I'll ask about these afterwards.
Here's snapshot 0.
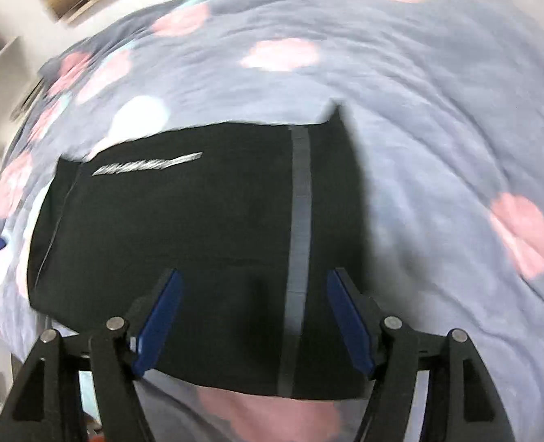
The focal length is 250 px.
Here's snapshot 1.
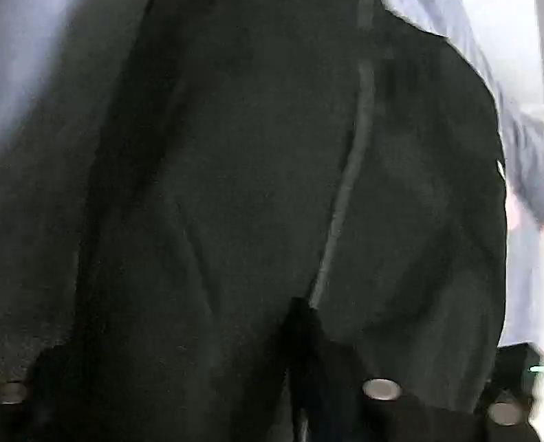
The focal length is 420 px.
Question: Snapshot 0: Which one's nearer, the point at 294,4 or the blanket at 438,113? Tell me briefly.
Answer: The nearer one is the blanket at 438,113.

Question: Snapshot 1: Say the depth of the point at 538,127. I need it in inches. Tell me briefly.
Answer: Roughly 35.5in from the viewpoint.

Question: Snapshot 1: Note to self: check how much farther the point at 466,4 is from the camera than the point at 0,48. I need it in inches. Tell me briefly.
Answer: The point at 466,4 is 23.4in farther back.

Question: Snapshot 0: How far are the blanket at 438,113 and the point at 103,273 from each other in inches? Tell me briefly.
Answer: 17.2in or so.

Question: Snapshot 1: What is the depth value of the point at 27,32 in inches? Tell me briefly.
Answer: It's about 3.7in away.

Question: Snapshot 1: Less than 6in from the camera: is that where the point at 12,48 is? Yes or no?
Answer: Yes

